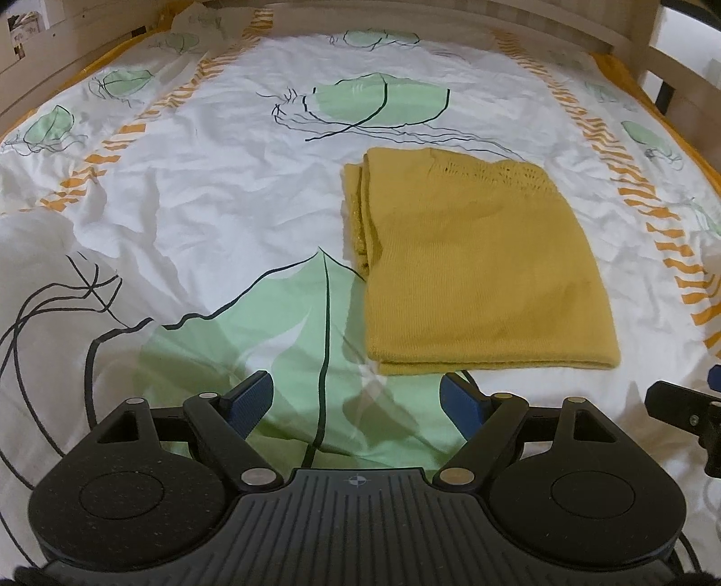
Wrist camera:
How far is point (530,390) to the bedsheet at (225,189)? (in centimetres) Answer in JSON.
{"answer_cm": 32.4}
